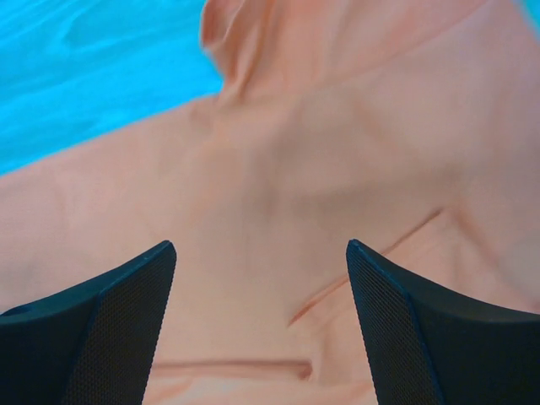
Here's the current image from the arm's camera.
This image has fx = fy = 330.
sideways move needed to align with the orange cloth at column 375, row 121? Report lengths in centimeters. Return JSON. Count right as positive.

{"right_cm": 7.7}

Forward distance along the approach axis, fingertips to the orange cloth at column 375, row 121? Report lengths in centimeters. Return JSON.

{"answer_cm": 10.4}

